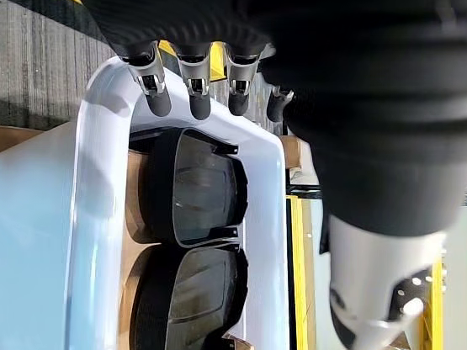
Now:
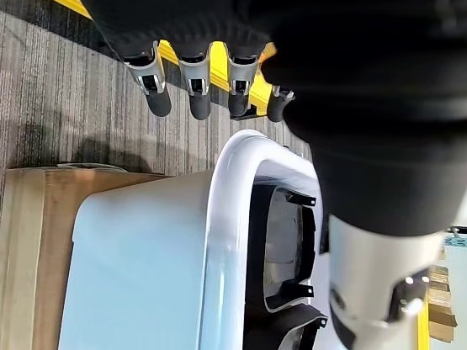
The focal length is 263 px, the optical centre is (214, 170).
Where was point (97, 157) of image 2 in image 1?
[13, 121]
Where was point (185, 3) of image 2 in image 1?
on the gripper
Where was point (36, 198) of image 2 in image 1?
out of view
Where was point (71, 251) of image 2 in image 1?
out of view
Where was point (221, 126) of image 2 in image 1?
hidden
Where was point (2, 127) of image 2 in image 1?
out of view
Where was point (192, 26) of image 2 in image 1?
on the gripper
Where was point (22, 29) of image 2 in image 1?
out of view
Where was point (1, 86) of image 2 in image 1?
out of view
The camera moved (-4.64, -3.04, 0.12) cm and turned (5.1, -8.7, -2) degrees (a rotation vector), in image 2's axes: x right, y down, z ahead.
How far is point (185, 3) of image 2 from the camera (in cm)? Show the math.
In image 1: it moves with the camera, so can't triangulate
Estimated depth ≈ 6.5 cm
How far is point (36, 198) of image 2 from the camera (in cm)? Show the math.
In image 1: out of view, so can't triangulate
Estimated depth ≈ 32.2 cm
